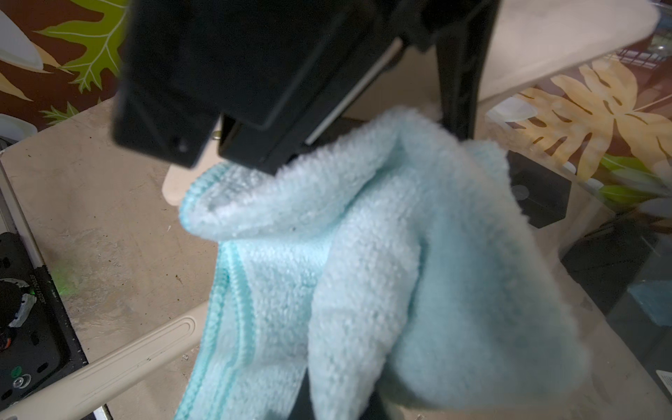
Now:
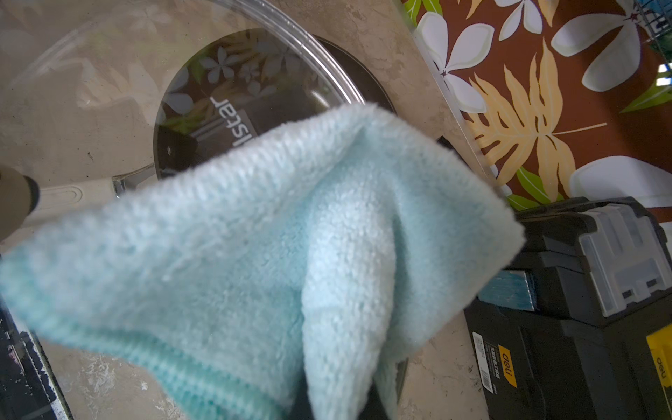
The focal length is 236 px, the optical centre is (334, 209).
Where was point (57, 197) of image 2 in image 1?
[176, 333]
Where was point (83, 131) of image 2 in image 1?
[170, 256]
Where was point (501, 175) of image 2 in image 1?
[581, 171]
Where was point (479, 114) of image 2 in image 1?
[530, 119]
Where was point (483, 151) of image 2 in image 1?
[548, 152]
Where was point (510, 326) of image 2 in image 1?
out of view
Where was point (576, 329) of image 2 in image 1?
out of view
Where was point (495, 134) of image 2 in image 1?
[557, 132]
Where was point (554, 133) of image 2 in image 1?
[637, 109]
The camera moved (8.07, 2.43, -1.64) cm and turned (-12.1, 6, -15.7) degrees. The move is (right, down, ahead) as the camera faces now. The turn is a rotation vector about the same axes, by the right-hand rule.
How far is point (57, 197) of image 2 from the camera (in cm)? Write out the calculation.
Match in image 1: (176, 333)
Lens distortion: small, but non-square pixels can throw off triangulation
Depth by eye ≈ 21.9 cm
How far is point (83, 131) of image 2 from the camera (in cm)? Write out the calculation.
Match in image 1: (170, 256)
Lens distortion: small
With the camera's turn undone = (170, 256) rotated by (12.1, -6, 15.7) degrees = (130, 155)
Parallax in x = 130 - 83 = 47 px
Pixels from centre = 130 - 334 = -204 px
Depth = (focal length × move right - pixels from centre × move ahead) / parallax = (236 × 8.07 - (-204) × (-1.64)) / 47 = (1904.52 - 334.56) / 47 = 1569.96 / 47 = 33.4 cm
